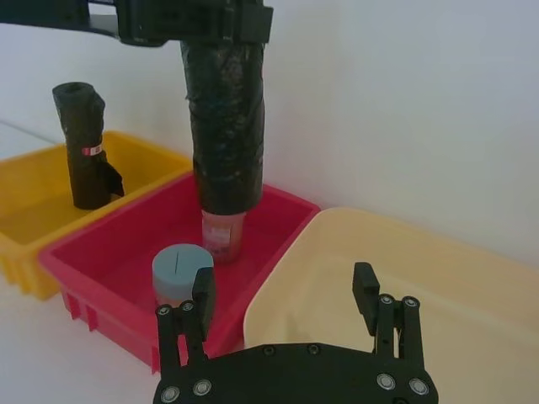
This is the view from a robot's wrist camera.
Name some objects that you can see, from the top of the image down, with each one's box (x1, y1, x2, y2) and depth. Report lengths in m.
- yellow plastic bin: [0, 131, 192, 300], 0.439 m
- red plastic bin: [40, 174, 320, 373], 0.346 m
- beige plastic bin: [244, 209, 539, 404], 0.388 m
- pink plastic jar: [202, 211, 246, 263], 0.376 m
- jar with grey lid: [152, 244, 214, 307], 0.270 m

